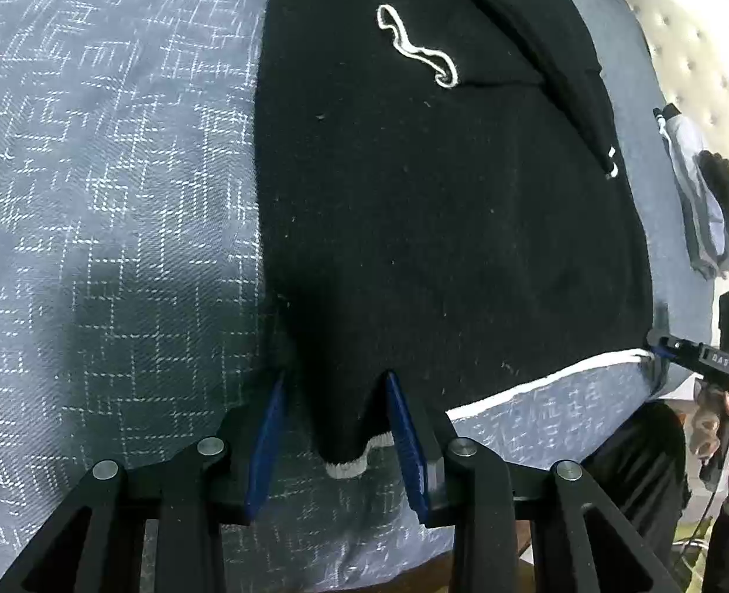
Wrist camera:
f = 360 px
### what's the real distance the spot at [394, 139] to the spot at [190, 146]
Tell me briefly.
The 3D distance between the spot at [394, 139] and the spot at [190, 146] comes to 9.0 cm.

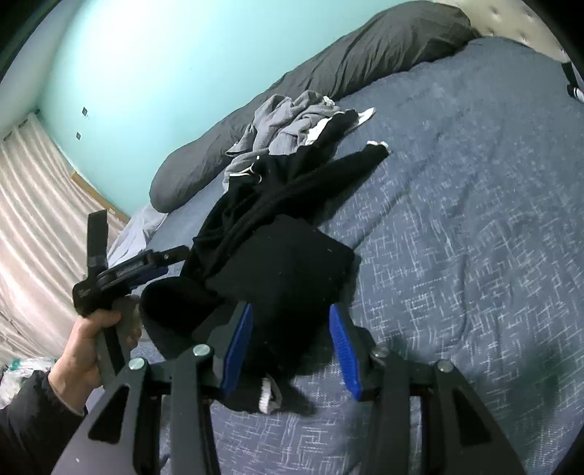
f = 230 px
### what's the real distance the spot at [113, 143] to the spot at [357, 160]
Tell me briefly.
The 3D distance between the spot at [113, 143] and the spot at [357, 160] comes to 190.1 cm.

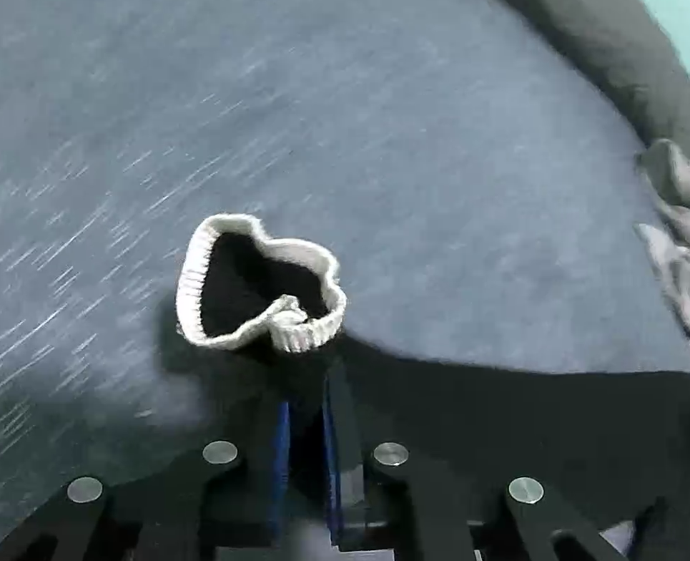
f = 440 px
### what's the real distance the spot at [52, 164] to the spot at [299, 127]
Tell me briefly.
The 3D distance between the spot at [52, 164] and the spot at [299, 127] comes to 13.2 cm.

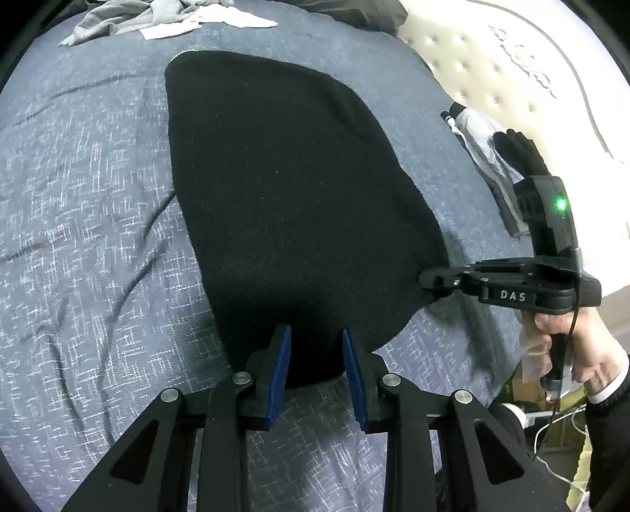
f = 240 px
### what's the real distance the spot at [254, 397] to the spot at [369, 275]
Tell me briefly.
The 3D distance between the spot at [254, 397] and the spot at [369, 275] comes to 12.6 cm.

